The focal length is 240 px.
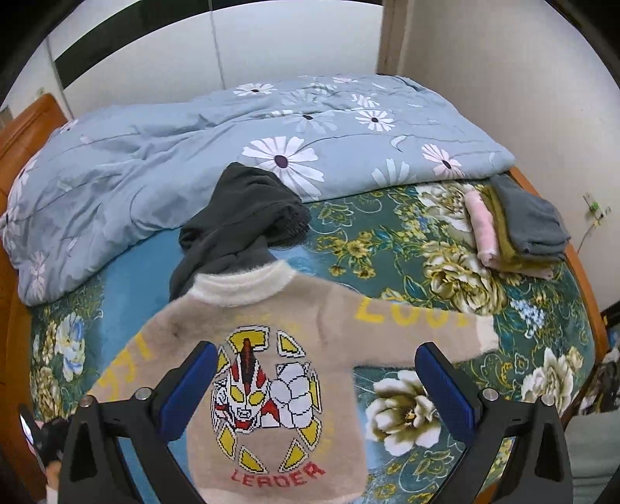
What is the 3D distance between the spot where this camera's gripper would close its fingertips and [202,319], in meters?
0.276

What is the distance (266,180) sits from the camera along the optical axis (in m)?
0.494

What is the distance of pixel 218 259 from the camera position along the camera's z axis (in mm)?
450

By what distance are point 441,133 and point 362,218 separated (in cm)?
50.2

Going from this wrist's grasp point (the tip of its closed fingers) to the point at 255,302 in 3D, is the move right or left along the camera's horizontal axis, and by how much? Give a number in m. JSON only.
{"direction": "left", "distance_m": 0.090}

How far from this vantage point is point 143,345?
12.49 inches

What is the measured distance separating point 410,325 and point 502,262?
0.301m

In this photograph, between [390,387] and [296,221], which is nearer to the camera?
[390,387]

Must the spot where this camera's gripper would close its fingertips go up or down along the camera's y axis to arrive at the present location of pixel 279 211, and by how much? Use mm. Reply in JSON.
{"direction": "up", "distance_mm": 152}

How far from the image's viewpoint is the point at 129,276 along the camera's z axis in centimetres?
47.1

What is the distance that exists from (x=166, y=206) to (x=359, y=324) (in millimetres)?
522

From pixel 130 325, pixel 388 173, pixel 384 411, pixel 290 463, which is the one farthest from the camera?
pixel 388 173

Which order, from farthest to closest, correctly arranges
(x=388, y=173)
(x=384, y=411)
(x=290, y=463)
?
1. (x=388, y=173)
2. (x=384, y=411)
3. (x=290, y=463)

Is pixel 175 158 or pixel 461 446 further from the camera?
pixel 175 158

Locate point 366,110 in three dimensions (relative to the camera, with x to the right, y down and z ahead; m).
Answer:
(0.187, -0.585, 0.706)

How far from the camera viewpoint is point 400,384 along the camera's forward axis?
1.214 feet

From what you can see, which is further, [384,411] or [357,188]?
[357,188]

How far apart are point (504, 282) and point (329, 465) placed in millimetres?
558

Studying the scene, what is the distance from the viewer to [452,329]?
15.49 inches

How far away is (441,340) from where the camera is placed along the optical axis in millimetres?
386

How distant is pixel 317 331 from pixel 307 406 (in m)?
0.127

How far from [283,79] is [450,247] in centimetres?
115.9

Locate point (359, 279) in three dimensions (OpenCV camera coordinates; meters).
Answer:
(0.088, 0.014, 0.468)

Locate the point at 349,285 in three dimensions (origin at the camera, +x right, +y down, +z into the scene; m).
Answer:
(0.068, 0.025, 0.463)

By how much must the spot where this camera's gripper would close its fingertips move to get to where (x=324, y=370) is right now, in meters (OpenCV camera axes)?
(0.015, 0.122, 0.237)

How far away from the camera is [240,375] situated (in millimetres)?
351

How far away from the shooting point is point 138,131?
54.5 cm
